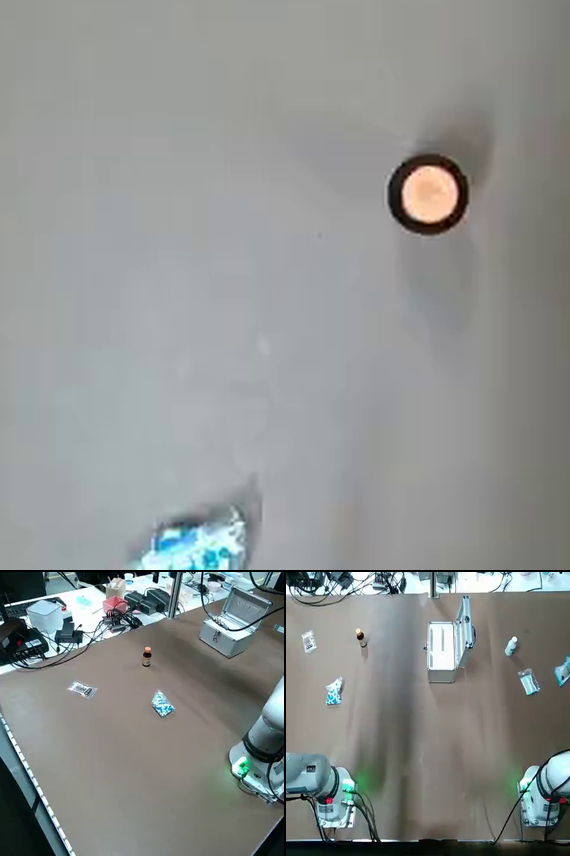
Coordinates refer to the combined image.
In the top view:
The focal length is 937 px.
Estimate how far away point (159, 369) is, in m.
0.602
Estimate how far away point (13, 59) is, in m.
0.580
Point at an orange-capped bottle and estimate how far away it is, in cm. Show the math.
Pixel: (428, 193)
Endpoints: (388, 194), (469, 194)
Apparent size = 469 − 388 = 81 px
Physical size ≈ 4.4 cm
Depth = focal length × physical size ÷ apparent size = 937 × 4.4 ÷ 81 = 50.9 cm
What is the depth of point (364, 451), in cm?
60.5
